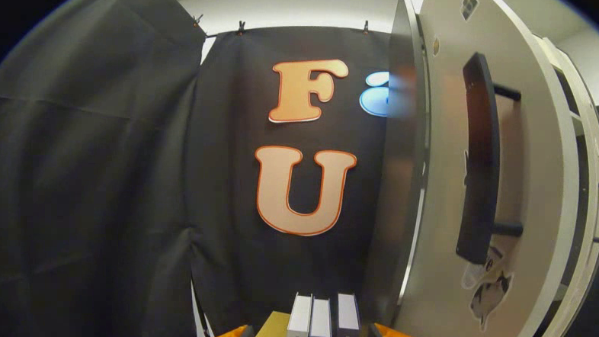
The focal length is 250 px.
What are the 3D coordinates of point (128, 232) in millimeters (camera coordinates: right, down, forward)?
(-474, 168, 528)

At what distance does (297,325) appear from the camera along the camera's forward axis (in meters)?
0.300

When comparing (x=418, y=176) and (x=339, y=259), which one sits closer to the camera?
(x=418, y=176)

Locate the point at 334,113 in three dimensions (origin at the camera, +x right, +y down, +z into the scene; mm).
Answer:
(115, -211, 799)

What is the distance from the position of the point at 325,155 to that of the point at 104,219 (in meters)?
0.670

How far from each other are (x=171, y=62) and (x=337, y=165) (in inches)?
28.29

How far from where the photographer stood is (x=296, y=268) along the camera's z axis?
0.736 meters

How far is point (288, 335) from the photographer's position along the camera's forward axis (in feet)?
0.926

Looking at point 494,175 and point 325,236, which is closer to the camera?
point 494,175

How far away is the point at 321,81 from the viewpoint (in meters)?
0.832

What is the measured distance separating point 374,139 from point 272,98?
0.388 m

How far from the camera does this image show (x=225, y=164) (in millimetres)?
815

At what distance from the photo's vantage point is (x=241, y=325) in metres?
0.736

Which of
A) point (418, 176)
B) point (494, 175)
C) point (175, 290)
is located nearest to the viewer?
point (494, 175)

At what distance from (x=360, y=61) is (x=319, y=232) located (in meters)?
0.732

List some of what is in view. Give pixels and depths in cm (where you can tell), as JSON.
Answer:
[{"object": "long black handle", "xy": [481, 164]}, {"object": "cat sticker", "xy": [490, 293], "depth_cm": 9.6}]

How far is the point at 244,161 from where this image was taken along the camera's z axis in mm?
818

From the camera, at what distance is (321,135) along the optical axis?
0.789 metres
